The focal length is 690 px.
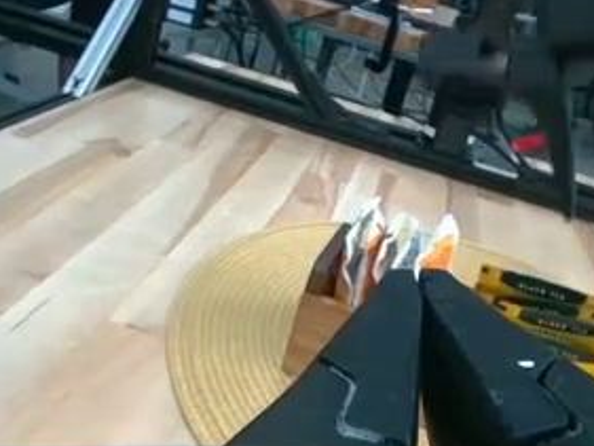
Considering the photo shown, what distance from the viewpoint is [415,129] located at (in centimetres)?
79.0

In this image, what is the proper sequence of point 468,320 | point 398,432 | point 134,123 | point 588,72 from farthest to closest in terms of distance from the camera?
1. point 134,123
2. point 588,72
3. point 468,320
4. point 398,432

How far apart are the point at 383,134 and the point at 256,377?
43.9cm

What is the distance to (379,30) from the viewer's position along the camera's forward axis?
163.4cm

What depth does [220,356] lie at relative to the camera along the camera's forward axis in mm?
381

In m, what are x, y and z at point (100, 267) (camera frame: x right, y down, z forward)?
(-0.118, 0.026, 0.431)

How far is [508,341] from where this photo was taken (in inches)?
3.04

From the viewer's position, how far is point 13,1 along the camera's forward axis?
2.773 feet

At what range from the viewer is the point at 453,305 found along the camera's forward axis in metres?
0.090

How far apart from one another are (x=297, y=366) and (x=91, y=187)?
0.242m

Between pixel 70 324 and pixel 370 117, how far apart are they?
493 mm

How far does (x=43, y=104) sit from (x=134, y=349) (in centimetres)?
36.0

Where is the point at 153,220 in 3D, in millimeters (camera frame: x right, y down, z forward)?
(-100, -2, 499)

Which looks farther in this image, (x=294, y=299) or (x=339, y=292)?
(x=294, y=299)

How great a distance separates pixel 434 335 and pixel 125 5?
2.360ft

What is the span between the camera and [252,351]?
1.275ft

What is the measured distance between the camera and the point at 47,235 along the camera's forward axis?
0.449 meters

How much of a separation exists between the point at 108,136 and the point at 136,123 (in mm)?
47

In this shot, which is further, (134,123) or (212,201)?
(134,123)

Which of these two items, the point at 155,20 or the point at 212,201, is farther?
the point at 155,20

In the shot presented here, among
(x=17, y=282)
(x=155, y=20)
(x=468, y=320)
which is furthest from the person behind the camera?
(x=155, y=20)

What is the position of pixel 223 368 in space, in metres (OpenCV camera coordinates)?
(-0.038, 0.076, 0.370)

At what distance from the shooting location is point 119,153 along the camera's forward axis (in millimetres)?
590
